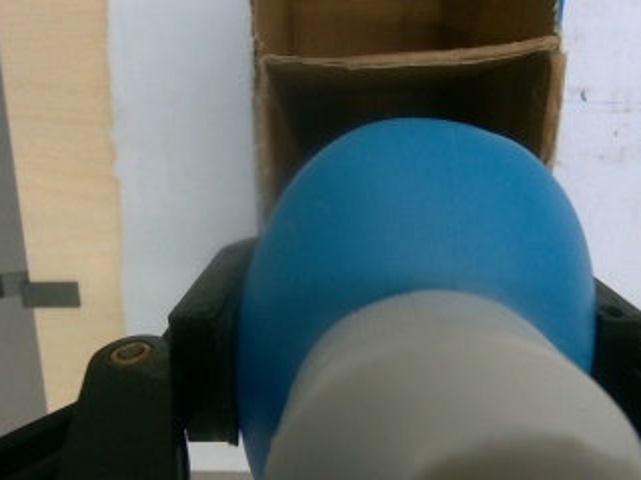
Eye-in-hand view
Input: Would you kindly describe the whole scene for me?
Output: A black gripper is holding a rounded blue object with a whitish cylindrical part on the side nearest the camera. Beyond it is an open brown box with a divider inside. White sheets lie on either side of the box, and a light wooden surface shows on the left.
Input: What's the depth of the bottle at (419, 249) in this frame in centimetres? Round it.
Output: 7 centimeters
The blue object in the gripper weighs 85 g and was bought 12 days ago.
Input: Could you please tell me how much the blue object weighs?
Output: 85 g.
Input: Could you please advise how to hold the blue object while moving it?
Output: Grip it firmly but gently.
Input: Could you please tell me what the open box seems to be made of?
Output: Cardboard.
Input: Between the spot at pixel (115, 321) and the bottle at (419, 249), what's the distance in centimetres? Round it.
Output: 35 centimeters
